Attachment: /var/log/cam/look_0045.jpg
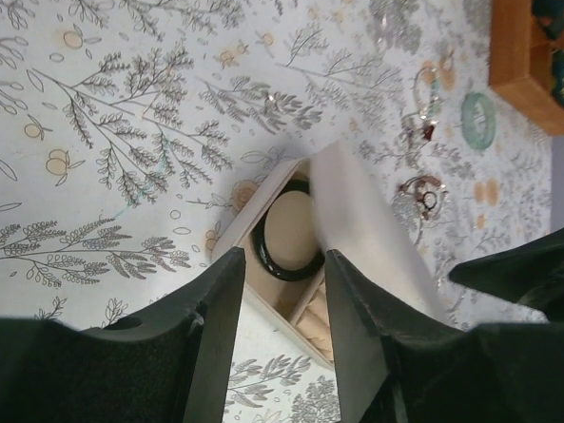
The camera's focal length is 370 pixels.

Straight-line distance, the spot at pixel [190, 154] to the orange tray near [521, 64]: 471 mm.
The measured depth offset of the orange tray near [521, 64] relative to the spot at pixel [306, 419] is 181 mm.
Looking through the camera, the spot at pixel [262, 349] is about 271 mm away.
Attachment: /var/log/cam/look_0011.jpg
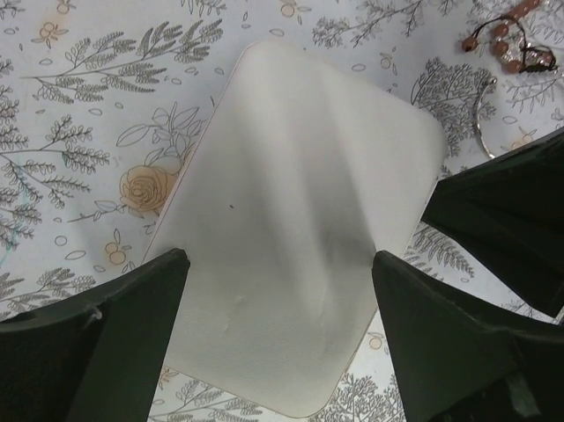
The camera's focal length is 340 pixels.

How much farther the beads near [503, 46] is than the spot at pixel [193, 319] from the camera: 50 mm.
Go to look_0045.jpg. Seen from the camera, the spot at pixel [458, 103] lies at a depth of 454 mm.
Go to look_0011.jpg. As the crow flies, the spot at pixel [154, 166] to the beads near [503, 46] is 215 mm.
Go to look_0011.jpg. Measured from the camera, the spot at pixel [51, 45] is 186 mm away.
